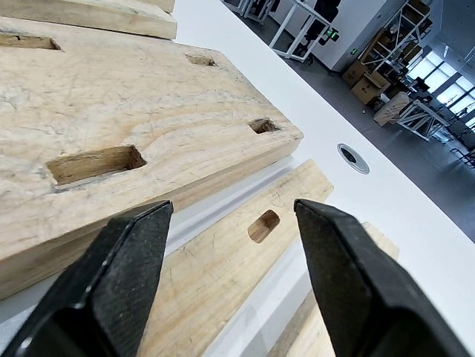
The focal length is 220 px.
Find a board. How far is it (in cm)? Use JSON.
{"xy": [208, 277], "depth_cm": 10.4}
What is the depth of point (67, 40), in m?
0.135
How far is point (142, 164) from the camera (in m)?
0.110
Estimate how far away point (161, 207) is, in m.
0.093
